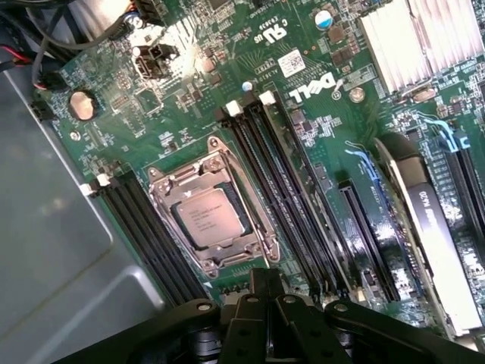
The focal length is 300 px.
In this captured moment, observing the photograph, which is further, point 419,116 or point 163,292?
point 163,292

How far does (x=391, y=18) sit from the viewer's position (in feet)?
0.478

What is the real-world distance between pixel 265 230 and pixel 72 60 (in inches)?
7.28

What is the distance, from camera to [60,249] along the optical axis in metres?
0.211

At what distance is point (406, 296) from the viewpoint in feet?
0.683

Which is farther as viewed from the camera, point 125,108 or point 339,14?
point 125,108

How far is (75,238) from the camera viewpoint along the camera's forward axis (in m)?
0.224

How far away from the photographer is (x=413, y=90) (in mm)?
162

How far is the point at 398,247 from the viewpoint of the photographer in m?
0.198

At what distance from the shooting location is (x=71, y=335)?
0.199 metres

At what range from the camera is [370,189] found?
0.188 metres

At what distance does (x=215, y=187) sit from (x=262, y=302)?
11.6cm

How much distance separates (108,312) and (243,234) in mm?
123

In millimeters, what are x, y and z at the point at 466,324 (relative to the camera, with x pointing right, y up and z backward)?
(98, -61, -129)

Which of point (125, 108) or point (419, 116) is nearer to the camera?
point (419, 116)

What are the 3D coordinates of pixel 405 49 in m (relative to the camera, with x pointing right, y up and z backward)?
(0.082, 0.068, -0.148)

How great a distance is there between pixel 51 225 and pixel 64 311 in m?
0.060
